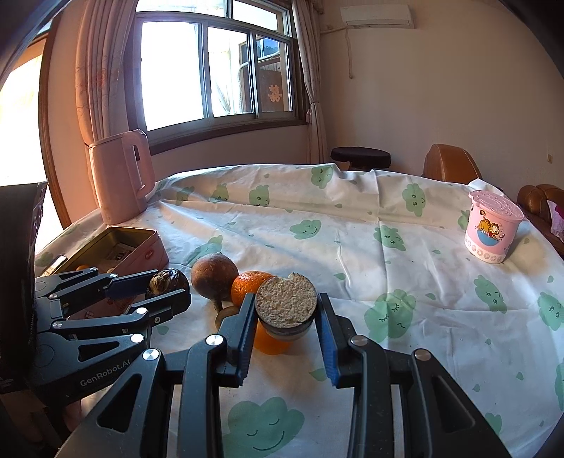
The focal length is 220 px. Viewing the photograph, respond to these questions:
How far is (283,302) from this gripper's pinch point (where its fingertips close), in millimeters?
24

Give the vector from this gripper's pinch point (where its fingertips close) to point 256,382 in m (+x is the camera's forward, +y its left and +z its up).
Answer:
(0.007, 0.022, -0.067)

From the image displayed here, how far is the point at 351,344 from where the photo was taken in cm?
7.1

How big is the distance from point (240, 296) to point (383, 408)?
0.483ft

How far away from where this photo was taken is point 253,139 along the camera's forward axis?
1.64m

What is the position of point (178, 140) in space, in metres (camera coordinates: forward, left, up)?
(1.138, 0.666, 0.649)

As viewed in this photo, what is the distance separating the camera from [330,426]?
0.334ft

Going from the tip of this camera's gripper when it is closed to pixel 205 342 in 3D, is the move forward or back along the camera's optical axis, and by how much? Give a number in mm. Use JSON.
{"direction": "back", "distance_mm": 57}

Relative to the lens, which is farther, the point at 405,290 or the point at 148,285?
the point at 405,290

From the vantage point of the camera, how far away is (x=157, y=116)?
102.3cm

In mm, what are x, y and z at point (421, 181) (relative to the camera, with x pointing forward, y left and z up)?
(333, -255, 114)

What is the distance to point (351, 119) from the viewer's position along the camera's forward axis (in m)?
2.07

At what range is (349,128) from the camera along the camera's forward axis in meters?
2.14

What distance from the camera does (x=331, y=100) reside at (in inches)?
81.47

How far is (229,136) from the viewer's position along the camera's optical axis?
4.709 feet

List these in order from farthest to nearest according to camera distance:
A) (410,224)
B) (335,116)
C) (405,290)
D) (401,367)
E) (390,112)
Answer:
(335,116) > (390,112) > (410,224) > (405,290) > (401,367)

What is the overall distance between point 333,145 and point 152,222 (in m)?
2.40

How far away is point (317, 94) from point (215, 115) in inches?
46.88

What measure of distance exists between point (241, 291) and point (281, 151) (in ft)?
6.52

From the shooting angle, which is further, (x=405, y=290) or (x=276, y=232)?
(x=276, y=232)

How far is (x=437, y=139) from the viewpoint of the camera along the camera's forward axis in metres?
1.62

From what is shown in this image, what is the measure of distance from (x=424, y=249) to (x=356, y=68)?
2485mm

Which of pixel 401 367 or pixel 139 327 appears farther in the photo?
pixel 139 327

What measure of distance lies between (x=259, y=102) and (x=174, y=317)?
193.6cm

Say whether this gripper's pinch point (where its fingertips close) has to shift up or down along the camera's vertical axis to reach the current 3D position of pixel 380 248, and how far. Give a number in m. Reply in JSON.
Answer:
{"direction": "up", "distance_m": 0.030}

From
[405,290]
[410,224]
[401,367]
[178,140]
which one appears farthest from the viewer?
[178,140]

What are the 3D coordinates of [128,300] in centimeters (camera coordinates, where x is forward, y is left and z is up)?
(19.7, 18.2, -6.7)
